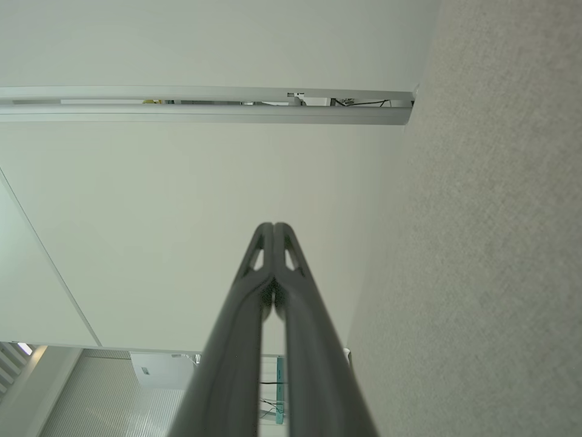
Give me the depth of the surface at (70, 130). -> ~65.5 cm
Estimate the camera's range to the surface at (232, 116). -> ~63.9 cm
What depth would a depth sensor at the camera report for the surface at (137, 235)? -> ~84.3 cm
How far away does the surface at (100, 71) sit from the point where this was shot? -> ~58.5 cm
